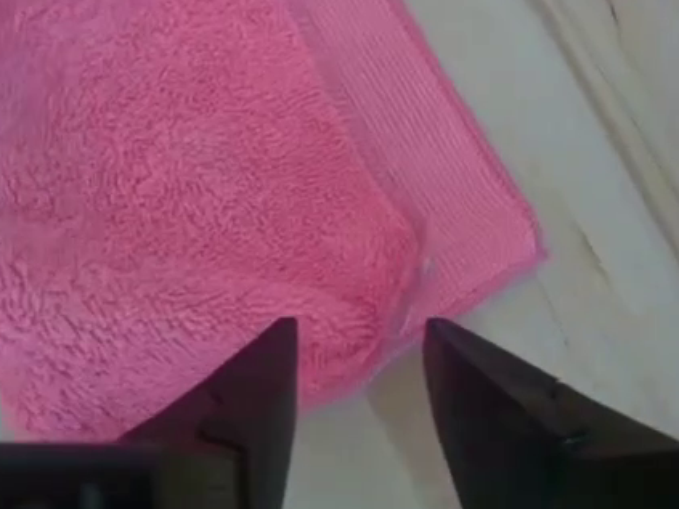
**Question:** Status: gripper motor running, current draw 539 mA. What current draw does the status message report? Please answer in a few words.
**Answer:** 539 mA

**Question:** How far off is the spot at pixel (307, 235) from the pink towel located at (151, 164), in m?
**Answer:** 0.053

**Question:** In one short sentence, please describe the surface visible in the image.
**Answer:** The surface is pale and resembles light-coloured wooden boards.

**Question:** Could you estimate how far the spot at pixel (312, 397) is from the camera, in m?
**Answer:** 0.159

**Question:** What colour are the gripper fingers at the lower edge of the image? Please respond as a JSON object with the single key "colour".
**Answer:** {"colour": "black"}

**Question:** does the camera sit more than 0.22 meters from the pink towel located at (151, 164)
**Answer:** No.

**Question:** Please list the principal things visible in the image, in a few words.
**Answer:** A pink towel and dark gripper fingers.

